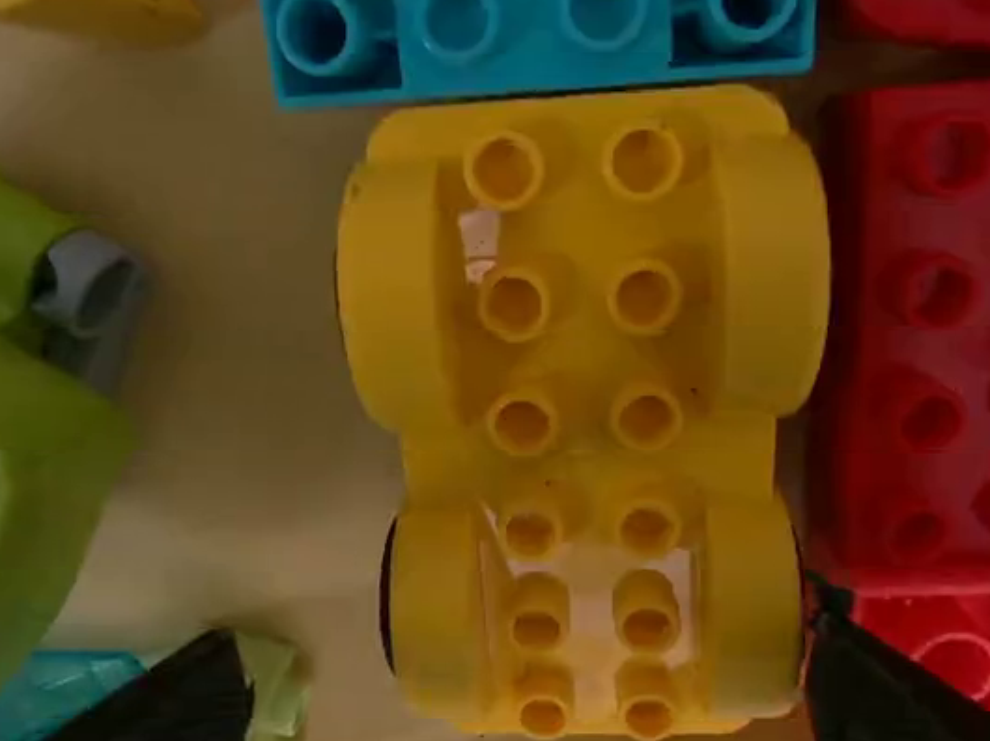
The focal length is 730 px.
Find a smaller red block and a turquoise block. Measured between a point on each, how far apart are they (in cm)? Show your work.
Smaller red block: at (974, 659), depth: about 10.4 cm
Turquoise block: at (535, 19), depth: about 8.4 cm
Gap across the image: about 10.4 cm
Depth gap = 10.4 - 8.4 = 2.0 cm
Total distance = sqrt(gap across the image^2 + depth gap^2) = sqrt(10.4^2 + 2.0^2) = 10.6 cm
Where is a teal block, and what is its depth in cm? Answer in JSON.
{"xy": [60, 699], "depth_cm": 14.1}
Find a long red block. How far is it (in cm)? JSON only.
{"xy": [974, 316], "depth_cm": 8.9}
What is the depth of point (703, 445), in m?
0.095
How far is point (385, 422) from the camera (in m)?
0.091
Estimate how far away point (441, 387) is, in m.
0.086
